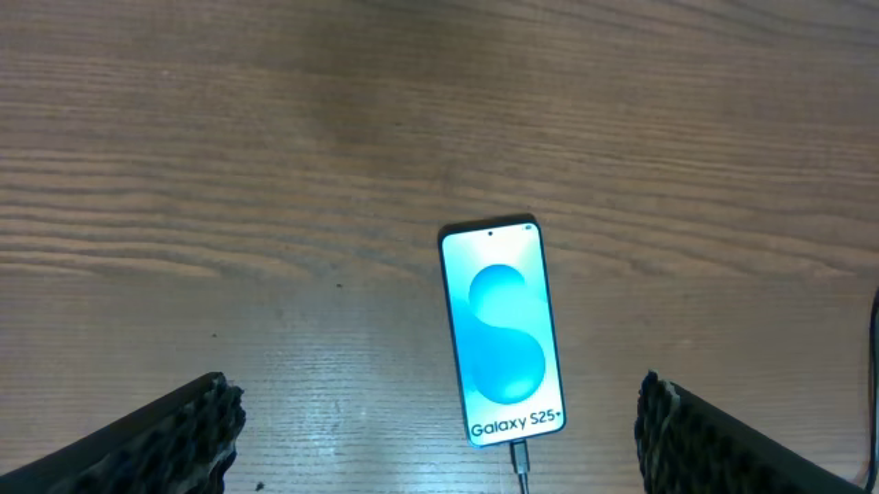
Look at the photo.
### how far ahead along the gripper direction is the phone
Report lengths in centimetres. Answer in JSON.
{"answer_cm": 19.8}

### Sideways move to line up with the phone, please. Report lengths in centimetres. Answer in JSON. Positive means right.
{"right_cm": 4.0}

